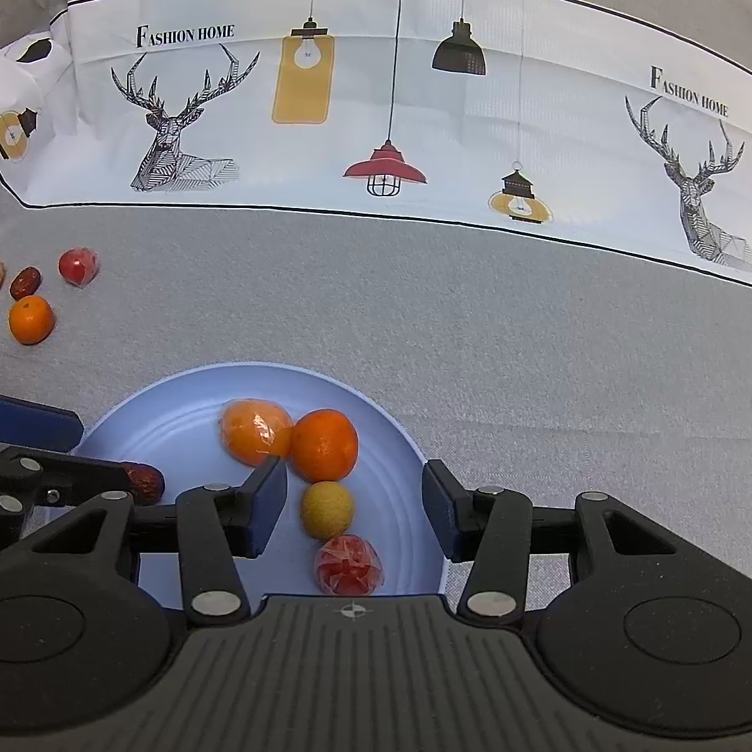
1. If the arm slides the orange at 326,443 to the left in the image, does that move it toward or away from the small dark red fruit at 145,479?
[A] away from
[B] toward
B
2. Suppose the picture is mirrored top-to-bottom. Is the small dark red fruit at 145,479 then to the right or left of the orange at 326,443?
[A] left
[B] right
A
